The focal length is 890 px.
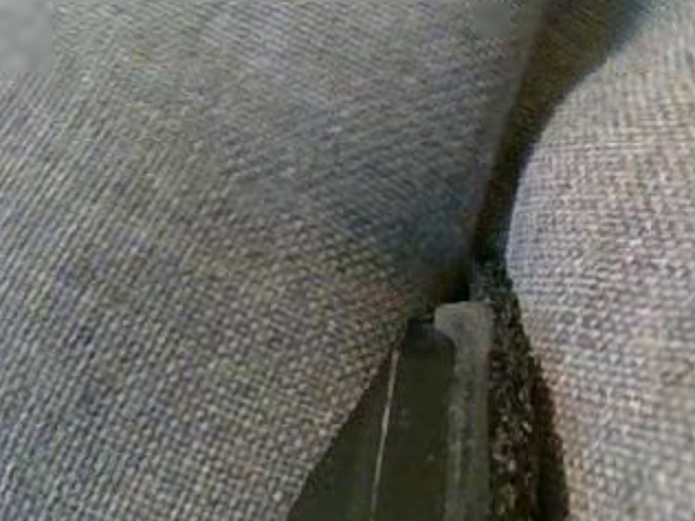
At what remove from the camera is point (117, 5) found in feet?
0.337

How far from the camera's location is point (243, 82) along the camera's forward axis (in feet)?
0.322

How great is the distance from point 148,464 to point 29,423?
1.1cm

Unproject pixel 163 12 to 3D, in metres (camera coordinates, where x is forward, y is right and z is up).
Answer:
(0.102, -0.020, 0.028)

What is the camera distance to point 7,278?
0.092 metres

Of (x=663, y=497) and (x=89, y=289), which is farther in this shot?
(x=89, y=289)

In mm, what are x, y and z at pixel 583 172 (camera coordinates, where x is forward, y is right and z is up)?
(84, 23, 8)

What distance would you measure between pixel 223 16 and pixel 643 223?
0.053 meters

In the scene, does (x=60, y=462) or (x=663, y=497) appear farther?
(x=60, y=462)

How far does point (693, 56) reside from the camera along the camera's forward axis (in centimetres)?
8.4

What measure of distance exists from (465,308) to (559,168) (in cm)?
1.7

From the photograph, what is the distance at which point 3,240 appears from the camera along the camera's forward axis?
3.66 inches

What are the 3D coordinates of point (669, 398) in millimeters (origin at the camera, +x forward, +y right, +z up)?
(64, 24, -10)

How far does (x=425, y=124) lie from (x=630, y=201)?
2.8cm

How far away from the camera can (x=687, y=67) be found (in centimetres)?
8.3

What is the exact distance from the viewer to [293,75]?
0.322ft

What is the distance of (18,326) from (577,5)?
0.069m

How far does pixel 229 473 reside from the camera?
0.089m

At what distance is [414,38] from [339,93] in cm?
1.1

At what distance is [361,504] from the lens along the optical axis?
0.069m
